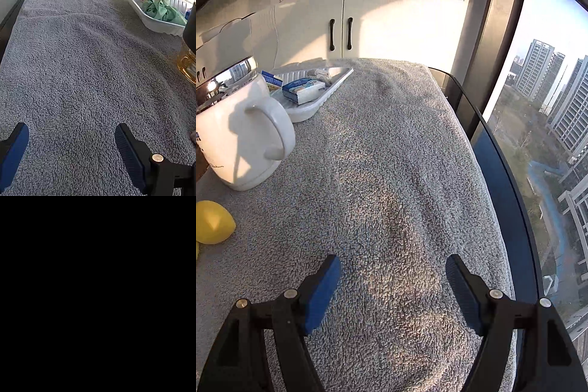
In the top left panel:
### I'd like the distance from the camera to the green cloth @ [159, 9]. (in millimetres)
249

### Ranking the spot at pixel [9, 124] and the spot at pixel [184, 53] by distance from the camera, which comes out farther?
spot at pixel [184, 53]

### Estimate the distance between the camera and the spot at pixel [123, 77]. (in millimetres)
179

